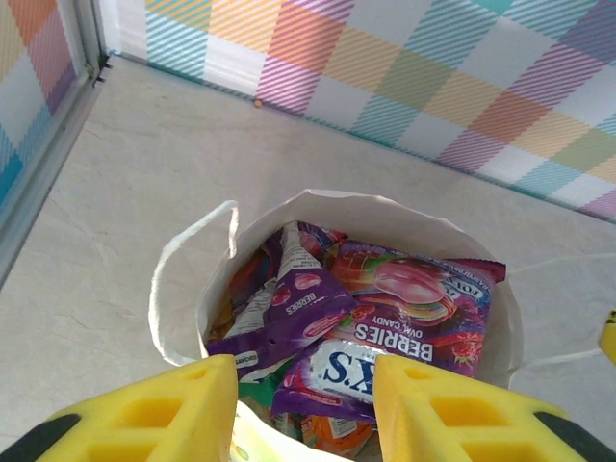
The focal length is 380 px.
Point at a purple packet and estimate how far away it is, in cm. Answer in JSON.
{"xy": [311, 302], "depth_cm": 25.2}
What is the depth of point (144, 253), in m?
0.459
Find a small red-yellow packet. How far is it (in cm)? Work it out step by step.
Location: (341, 437)
Opposite edges: (302, 432), (366, 441)
Span in the image = sqrt((366 - 302)**2 + (441 - 432)**2) = 65 px
Actual span ~ 4.5 cm
Distance = focal length * actual span / span in the image = 380 * 4.5 / 65 = 26.3 cm
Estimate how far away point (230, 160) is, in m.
0.554
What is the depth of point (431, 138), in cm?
66.4
